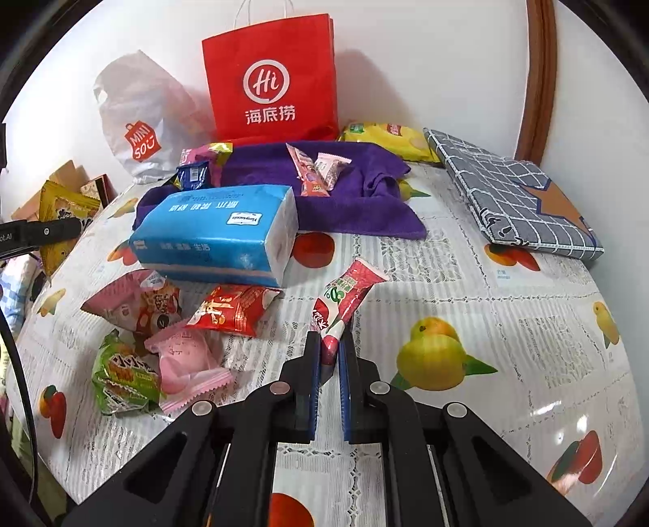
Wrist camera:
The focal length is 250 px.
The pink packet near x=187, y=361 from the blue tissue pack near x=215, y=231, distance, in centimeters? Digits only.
9.8
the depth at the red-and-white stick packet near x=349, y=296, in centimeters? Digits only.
12.8
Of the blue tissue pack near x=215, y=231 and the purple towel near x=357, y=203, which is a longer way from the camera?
purple towel
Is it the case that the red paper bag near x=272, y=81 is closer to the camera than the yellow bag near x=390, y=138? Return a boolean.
True
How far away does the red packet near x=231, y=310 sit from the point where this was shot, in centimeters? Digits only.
16.1
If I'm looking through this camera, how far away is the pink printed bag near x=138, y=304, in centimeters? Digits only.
15.2
